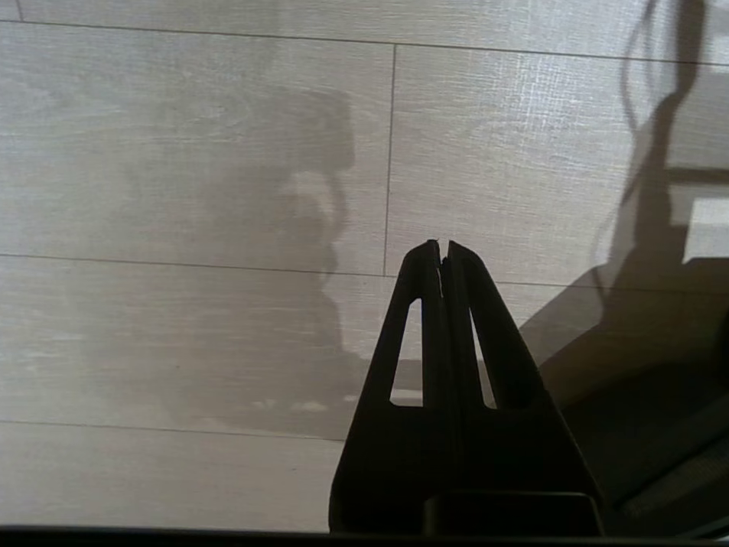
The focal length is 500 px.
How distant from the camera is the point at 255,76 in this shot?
1.314 ft

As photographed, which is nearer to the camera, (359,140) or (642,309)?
(359,140)

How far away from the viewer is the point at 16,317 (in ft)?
1.675

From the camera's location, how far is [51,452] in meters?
0.575

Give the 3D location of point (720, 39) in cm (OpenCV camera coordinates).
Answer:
(27.1, -17.9, 35.9)

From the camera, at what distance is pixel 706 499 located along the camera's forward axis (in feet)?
0.857

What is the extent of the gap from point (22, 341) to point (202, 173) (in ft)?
0.893

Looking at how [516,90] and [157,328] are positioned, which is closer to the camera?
[516,90]

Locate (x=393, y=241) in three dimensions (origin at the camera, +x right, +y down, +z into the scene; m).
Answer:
(0.027, -0.029, 0.445)

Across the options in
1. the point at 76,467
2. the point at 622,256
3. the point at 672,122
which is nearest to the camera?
the point at 672,122

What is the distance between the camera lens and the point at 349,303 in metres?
0.473

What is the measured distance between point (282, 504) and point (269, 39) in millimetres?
486

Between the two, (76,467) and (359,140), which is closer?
(359,140)

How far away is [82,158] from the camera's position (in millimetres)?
440

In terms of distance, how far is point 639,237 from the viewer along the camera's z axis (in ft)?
1.398

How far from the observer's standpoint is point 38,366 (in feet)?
1.744

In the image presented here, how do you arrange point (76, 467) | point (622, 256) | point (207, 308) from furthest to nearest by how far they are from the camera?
point (76, 467), point (207, 308), point (622, 256)

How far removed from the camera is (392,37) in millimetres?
381

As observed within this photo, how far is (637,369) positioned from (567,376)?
0.069 meters

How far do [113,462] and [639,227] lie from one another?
0.602m

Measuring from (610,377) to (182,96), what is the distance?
0.472 m

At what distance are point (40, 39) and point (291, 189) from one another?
0.222 m

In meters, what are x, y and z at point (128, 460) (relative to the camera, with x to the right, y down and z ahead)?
(-0.264, 0.209, 0.570)
